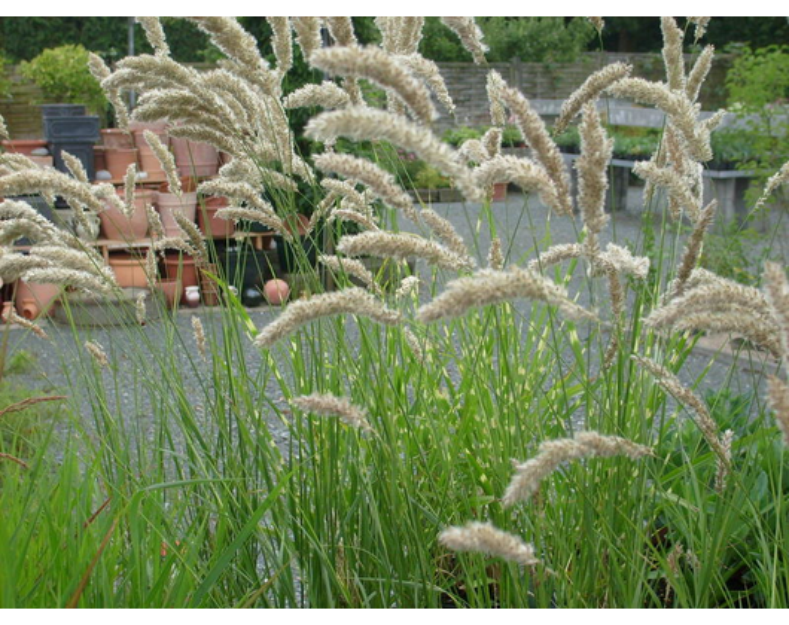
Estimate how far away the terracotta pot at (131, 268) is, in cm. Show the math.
Endpoints: (108, 264), (145, 264)
True span ≈ 28.3 cm
Apparent span = 145 − 108 = 37 px
Focal length ≈ 1030 px
Distance = focal length × true span / apparent span = 1030 × 28.3 / 37 = 787.8 cm
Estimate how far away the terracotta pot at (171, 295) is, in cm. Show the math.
Endpoints: (170, 278), (170, 308)
True span ≈ 22.0 cm
Apparent span = 308 − 278 = 30 px
Distance = focal length × true span / apparent span = 1030 × 22.0 / 30 = 755.3 cm
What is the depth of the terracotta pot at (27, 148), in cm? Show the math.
Endpoints: (4, 146), (46, 146)
True span ≈ 36.8 cm
Apparent span = 46 − 4 = 42 px
Distance = focal length × true span / apparent span = 1030 × 36.8 / 42 = 902.5 cm
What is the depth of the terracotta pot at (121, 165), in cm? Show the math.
Endpoints: (121, 147), (121, 181)
True span ≈ 29.0 cm
Apparent span = 181 − 147 = 34 px
Distance = focal length × true span / apparent span = 1030 × 29.0 / 34 = 878.5 cm
